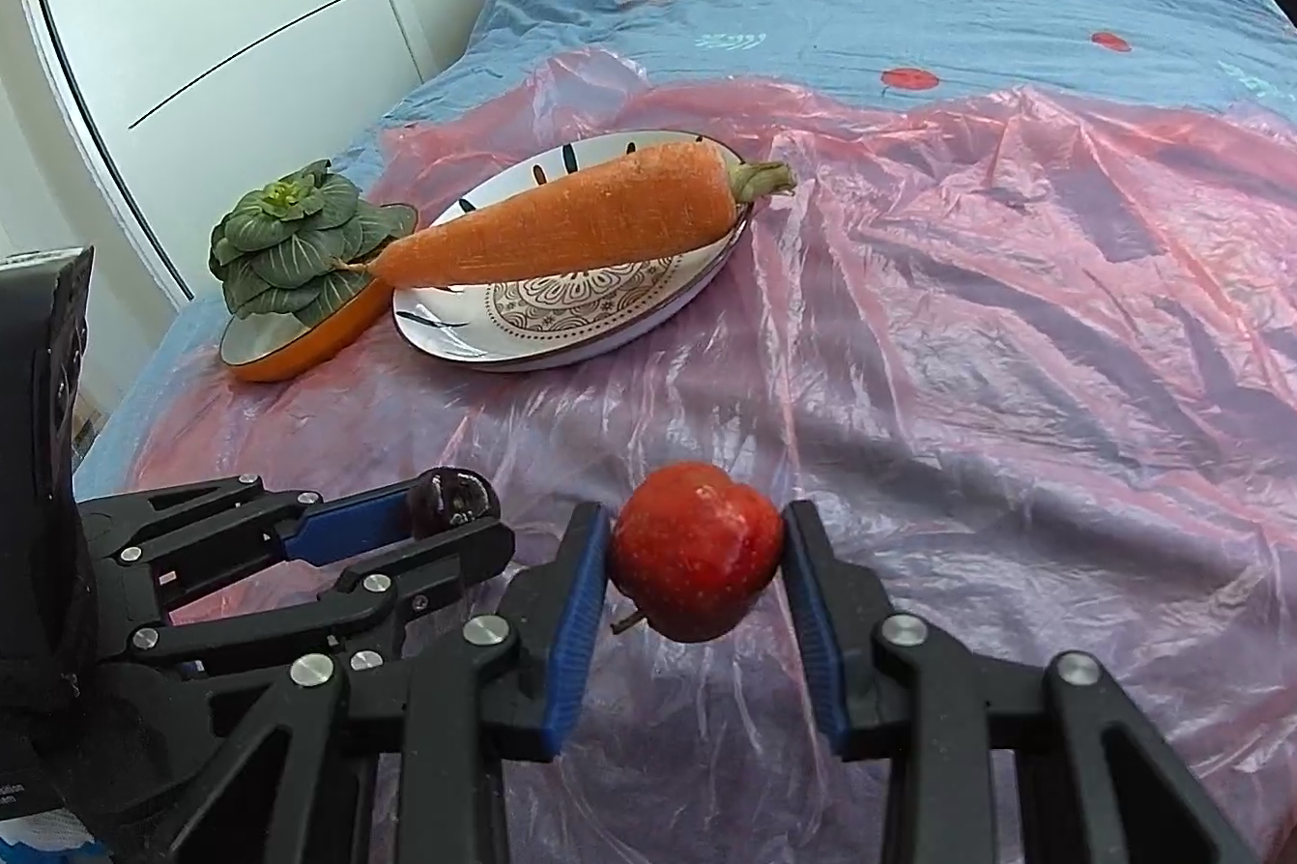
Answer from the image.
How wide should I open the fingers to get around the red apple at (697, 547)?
Something like 3.1 cm.
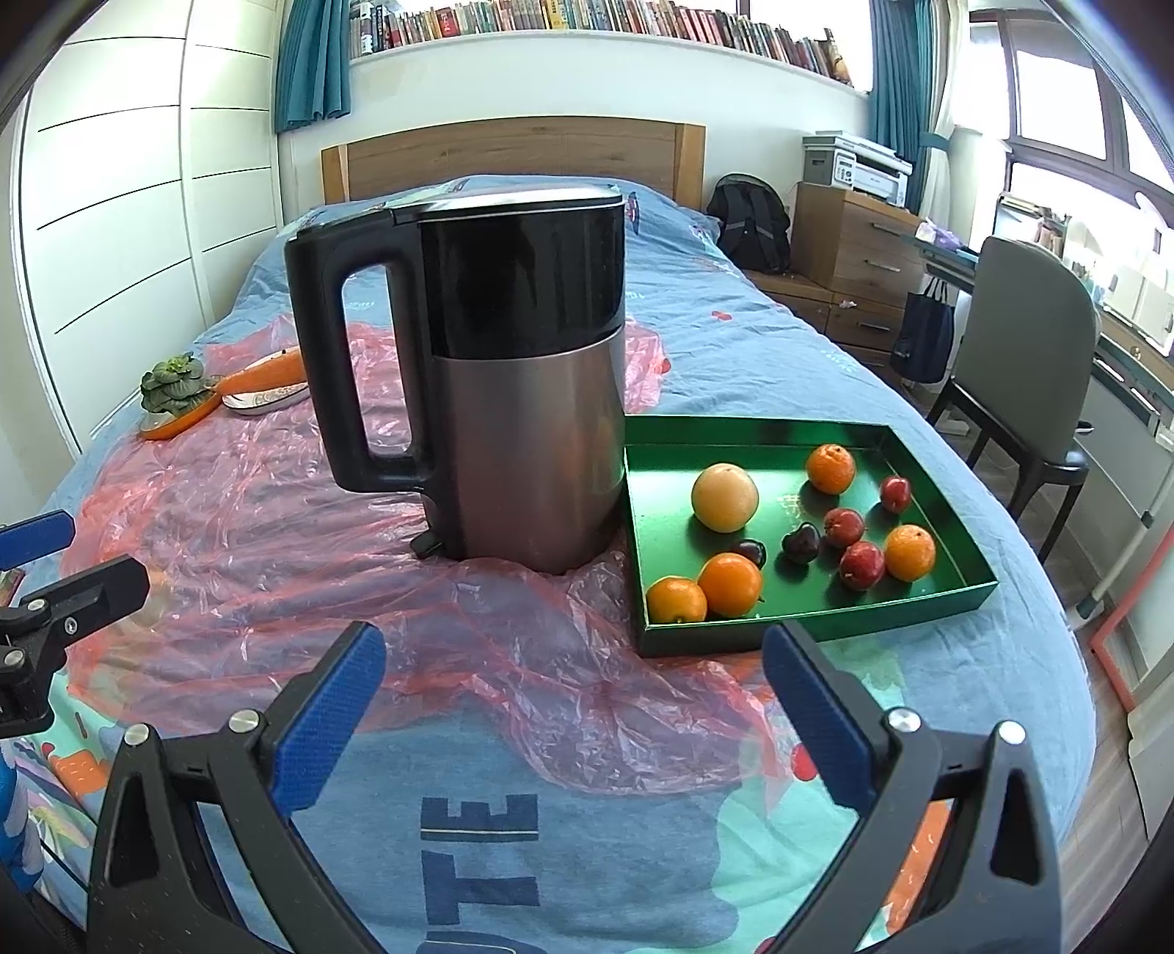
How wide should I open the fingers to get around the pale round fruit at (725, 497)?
Something like 5.0 cm.
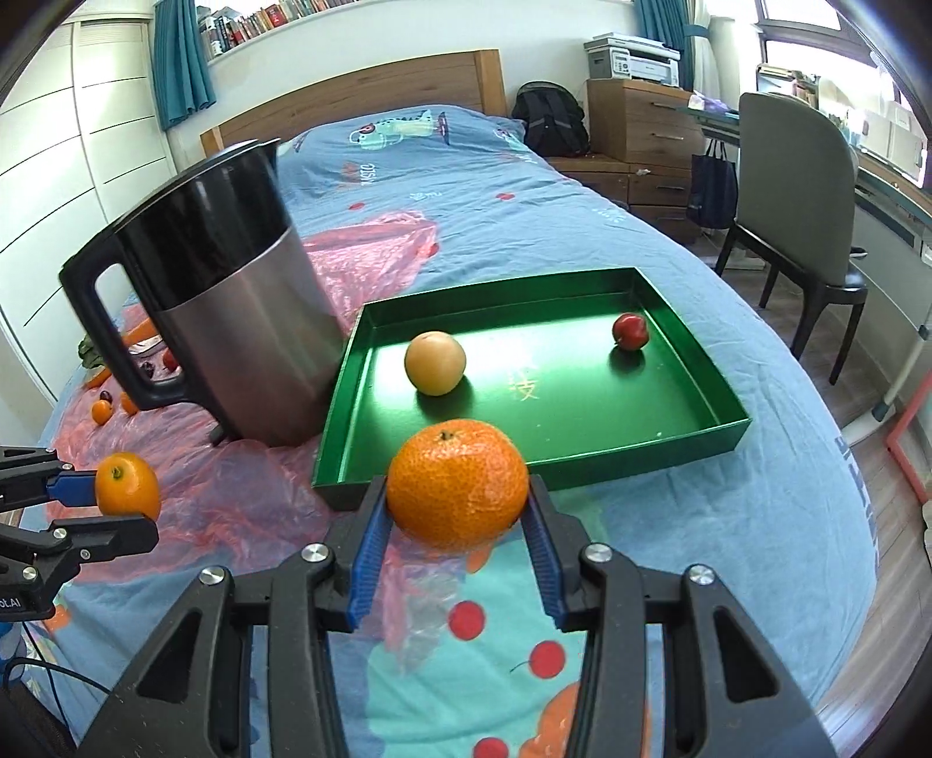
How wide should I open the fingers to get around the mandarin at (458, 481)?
Something like 4.1 cm.
